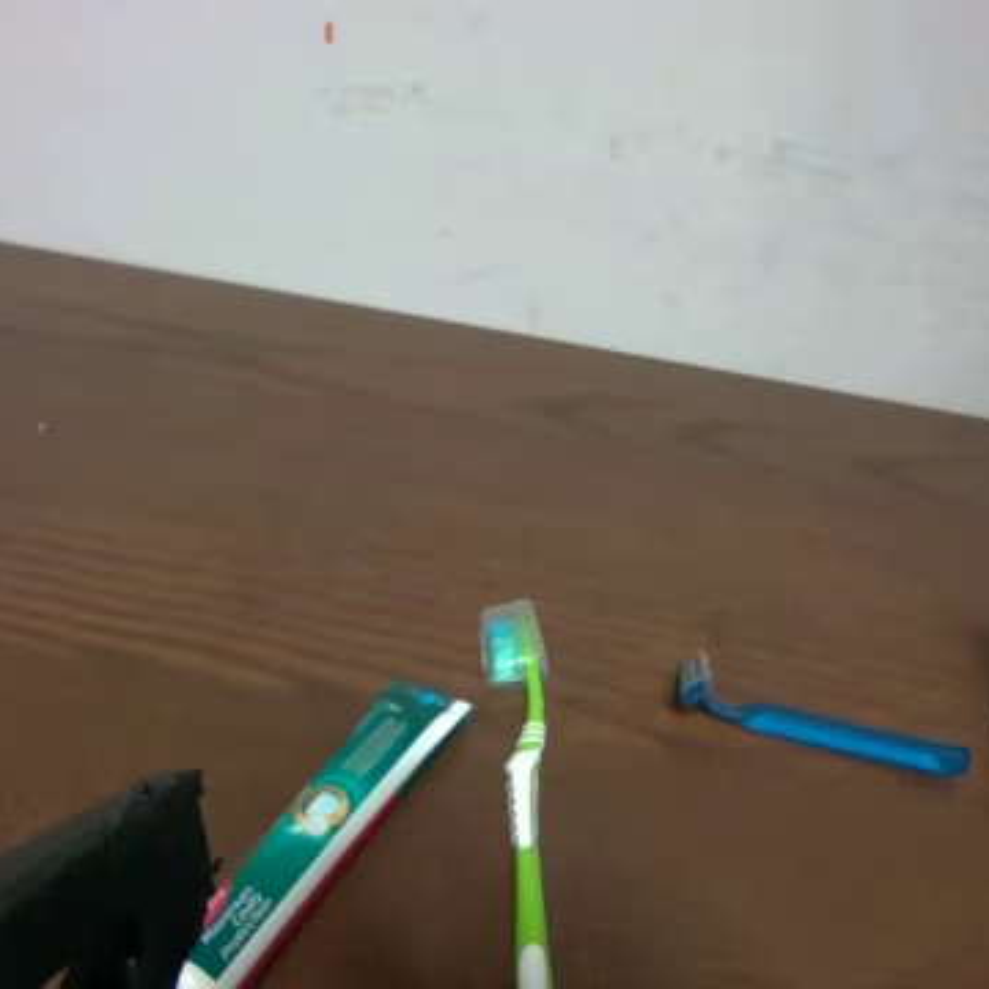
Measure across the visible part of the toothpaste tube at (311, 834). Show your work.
Actual span: about 2.2 cm
Edge pixels: (285, 814), (345, 862)
Span in pixels = sqrt((345 - 285)^2 + (862 - 814)^2) = 77 px
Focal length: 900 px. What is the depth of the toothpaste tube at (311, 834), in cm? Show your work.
Distance from the camera = focal length * actual span / span in pixels = 900 * 2.2 / 77 = 25.7 cm
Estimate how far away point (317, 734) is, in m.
0.30
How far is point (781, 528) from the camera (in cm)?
46.1
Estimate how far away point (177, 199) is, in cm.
57.3
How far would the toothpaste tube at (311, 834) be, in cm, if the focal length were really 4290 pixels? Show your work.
Distance from the camera = focal length * actual span / span in pixels = 4290 * 2.2 / 77 = 122.6 cm
